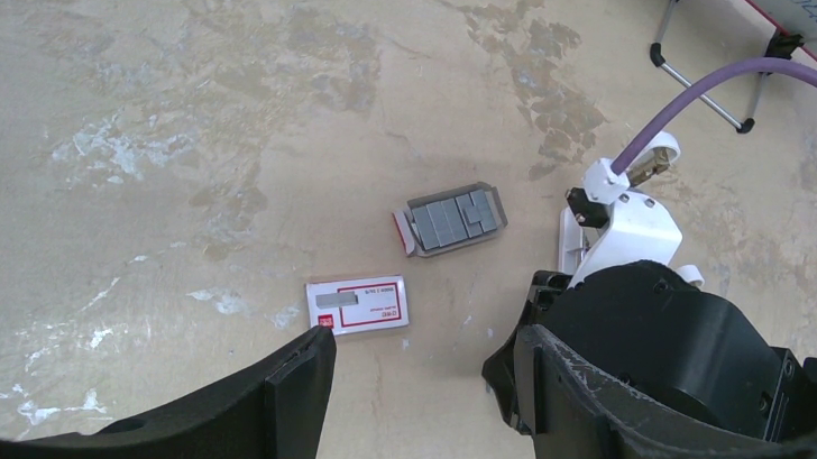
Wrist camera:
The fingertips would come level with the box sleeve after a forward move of 117 mm.
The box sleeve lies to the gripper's left.
